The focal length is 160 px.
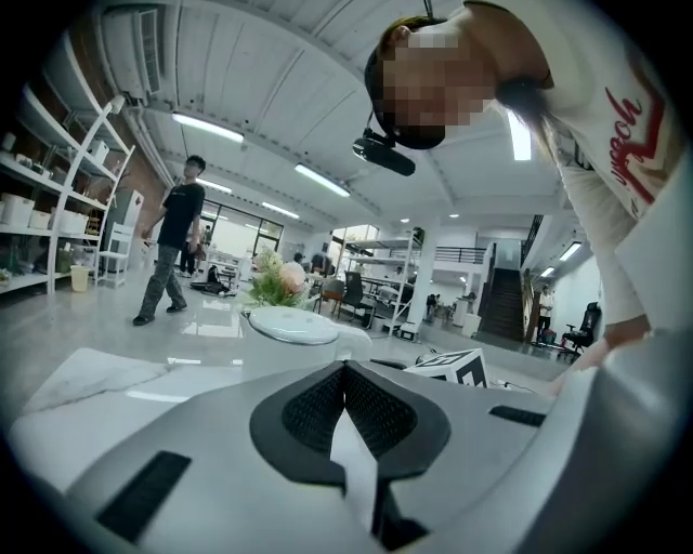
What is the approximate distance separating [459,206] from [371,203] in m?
2.210

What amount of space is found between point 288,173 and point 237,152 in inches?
49.84

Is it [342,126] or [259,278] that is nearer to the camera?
[259,278]

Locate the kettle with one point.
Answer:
[291, 324]

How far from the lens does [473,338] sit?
2510 mm

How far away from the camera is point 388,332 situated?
10.370 ft

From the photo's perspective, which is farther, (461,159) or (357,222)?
(357,222)

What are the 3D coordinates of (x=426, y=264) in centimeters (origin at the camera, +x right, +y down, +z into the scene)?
(169.0, -29.1, 326.0)

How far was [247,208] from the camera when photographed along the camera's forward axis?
496.0 centimetres

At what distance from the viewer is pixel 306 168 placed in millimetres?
2594

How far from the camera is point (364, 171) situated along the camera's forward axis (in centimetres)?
254.2

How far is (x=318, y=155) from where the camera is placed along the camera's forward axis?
2.666 m

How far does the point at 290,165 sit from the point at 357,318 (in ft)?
11.940

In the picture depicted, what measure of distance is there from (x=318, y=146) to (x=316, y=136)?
0.762ft

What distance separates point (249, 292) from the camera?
0.388 metres

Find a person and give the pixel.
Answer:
[167,254]

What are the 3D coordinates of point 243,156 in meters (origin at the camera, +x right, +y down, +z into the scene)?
(-2.302, -2.728, 2.784)

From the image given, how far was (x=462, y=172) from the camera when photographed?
216.5cm

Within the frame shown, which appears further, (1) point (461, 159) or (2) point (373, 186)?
(2) point (373, 186)
